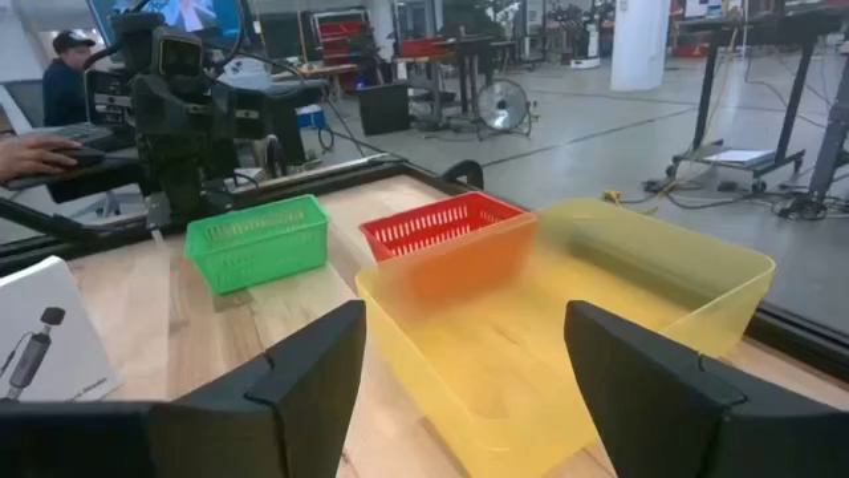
### Before I do anything, I need to know how wide the green basket seen at 252,246 is. Answer in centimeters.
13.9 cm or so.

